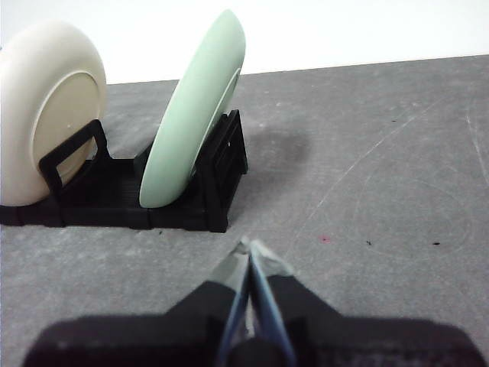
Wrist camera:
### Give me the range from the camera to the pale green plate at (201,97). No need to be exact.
25 cm.

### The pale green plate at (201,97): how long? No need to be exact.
17 cm.

